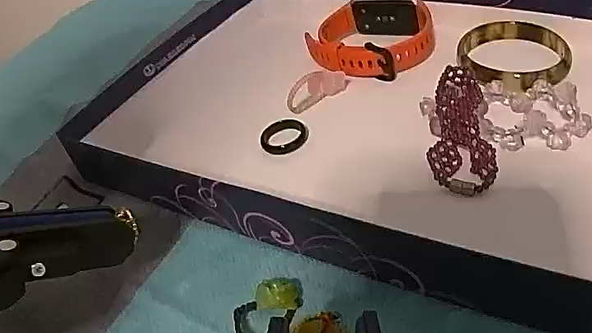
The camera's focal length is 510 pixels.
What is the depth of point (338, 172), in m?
0.216
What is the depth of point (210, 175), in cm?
23.5
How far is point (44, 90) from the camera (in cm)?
37.1
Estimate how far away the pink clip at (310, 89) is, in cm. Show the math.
Actual size ~ 3.3 cm
Endpoints: (286, 102), (342, 73)
Size in pixels = sqrt((342 - 286)**2 + (102 - 73)**2) = 63 px
Depth = focal length * actual size / size in pixels = 510 * 3.3 / 63 = 26.7 cm
